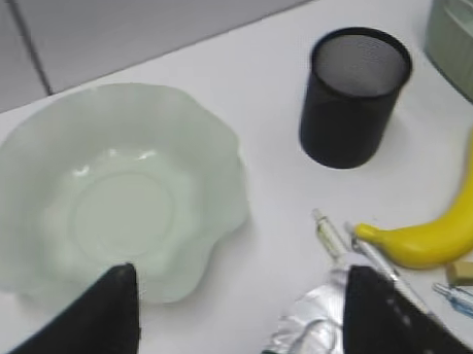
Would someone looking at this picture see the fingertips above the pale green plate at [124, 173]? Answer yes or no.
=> No
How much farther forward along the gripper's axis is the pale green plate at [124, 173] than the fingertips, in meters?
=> 0.335 m
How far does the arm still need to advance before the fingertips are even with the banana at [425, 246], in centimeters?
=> 24.5 cm
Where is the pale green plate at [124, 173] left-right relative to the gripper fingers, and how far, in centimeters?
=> Left: 10.2 cm
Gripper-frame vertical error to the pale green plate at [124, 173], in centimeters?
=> Down: 9.9 cm
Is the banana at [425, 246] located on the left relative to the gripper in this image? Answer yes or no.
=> No
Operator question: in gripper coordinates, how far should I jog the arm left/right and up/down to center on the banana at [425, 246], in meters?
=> Right: 0.147 m, down: 0.123 m
